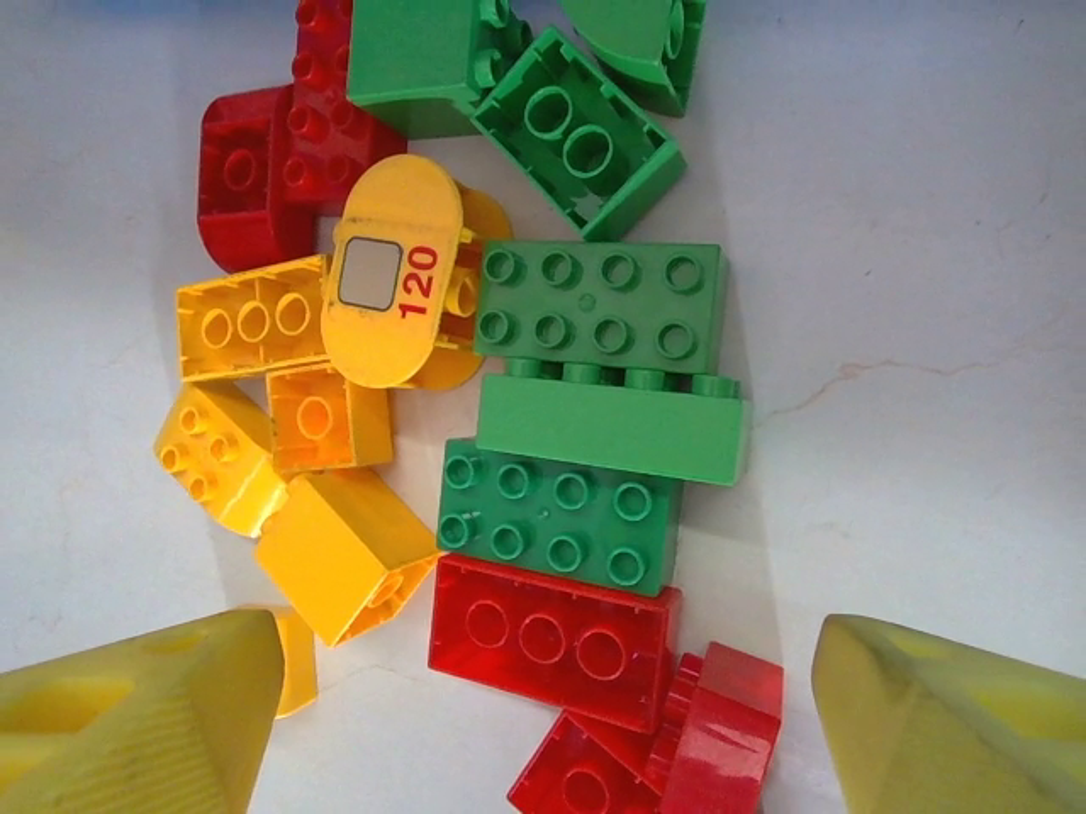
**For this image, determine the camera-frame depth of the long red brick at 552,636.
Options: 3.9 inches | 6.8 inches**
6.8 inches

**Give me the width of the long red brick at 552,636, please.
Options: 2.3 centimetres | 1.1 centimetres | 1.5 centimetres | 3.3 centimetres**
3.3 centimetres

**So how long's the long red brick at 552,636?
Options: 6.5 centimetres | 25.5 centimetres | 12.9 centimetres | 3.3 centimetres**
6.5 centimetres

